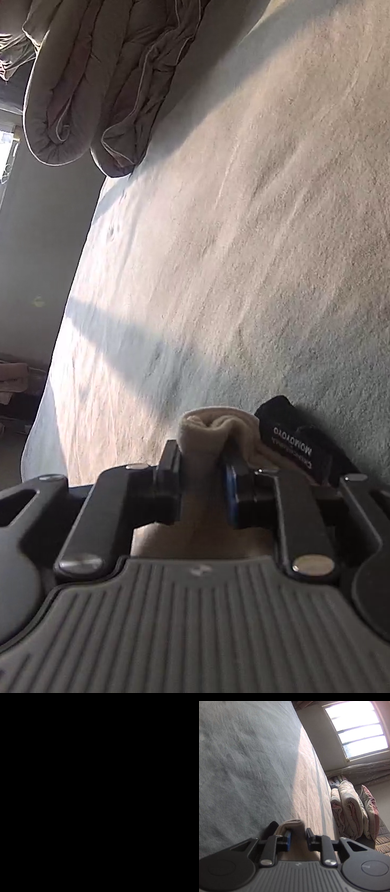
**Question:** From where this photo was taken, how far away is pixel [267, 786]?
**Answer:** Roughly 0.194 meters

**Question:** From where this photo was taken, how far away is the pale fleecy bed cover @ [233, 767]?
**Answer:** Roughly 0.134 meters

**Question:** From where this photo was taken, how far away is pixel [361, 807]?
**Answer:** Roughly 1.009 meters

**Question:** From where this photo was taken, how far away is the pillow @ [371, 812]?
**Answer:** Roughly 0.865 meters

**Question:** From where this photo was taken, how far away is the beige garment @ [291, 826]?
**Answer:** Roughly 0.141 meters

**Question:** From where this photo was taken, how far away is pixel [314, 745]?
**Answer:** Roughly 2.098 meters

